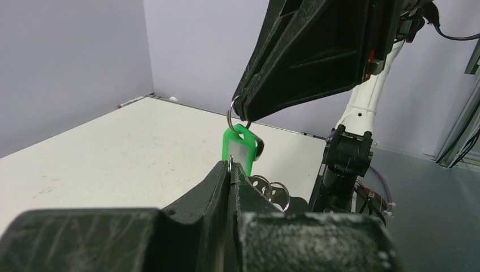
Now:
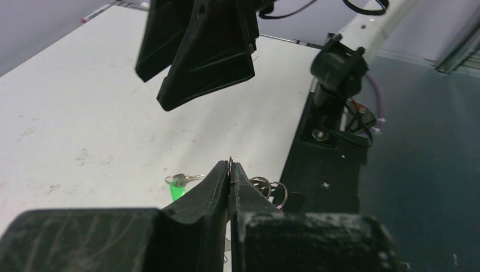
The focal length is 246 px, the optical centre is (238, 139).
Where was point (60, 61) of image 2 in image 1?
[92, 134]
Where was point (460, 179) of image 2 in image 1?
out of view
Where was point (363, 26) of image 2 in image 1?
[359, 114]
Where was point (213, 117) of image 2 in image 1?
hidden
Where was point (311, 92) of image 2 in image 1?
[319, 175]
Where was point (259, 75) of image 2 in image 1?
[269, 158]
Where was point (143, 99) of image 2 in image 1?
[161, 170]
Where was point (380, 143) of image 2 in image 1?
[394, 227]
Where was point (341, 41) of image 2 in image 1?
[346, 130]
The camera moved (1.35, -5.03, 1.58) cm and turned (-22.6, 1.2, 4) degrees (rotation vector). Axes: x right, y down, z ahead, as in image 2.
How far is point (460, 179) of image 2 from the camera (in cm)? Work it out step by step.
In image 1: out of view, so can't triangulate
Estimated depth ≈ 42.7 cm
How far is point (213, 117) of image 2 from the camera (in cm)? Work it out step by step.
In image 1: hidden, so can't triangulate
Estimated depth ≈ 50.8 cm
